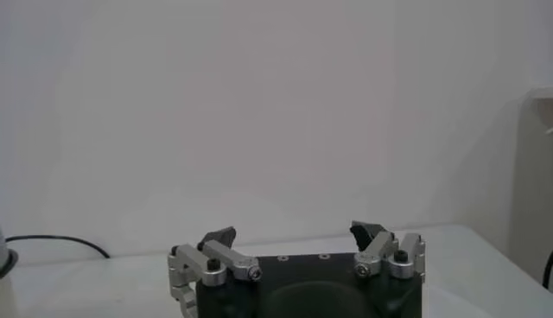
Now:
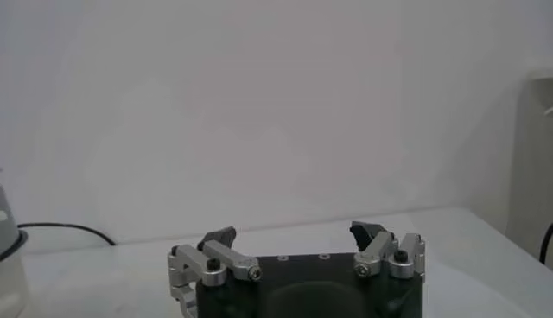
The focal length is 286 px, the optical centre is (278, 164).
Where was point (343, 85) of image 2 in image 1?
[342, 102]
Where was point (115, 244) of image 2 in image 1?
[110, 256]
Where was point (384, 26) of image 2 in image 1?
[385, 43]
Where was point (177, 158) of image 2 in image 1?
[174, 171]
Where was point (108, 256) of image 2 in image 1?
[102, 269]
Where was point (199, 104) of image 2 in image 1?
[197, 118]
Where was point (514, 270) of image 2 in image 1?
[516, 298]
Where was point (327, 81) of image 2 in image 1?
[327, 97]
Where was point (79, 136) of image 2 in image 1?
[75, 148]
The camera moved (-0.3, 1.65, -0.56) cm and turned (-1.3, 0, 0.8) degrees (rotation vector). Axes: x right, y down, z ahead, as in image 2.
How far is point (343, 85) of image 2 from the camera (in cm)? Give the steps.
Same point in image 1: (342, 102)
Lens distortion: small
With the camera's turn undone = (342, 102) rotated by (1.3, 0, -0.8) degrees = (341, 94)
Disparity in y = 94 − 85 = 9 px, too small to triangulate
Estimated depth ≈ 49.5 cm
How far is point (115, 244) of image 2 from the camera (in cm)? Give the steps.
Same point in image 1: (110, 256)
Lens distortion: small
With the camera's turn undone = (110, 256) rotated by (1.3, 0, -0.8) degrees = (112, 251)
Disparity in y = 251 − 244 = 7 px, too small to triangulate
Estimated depth ≈ 62.1 cm
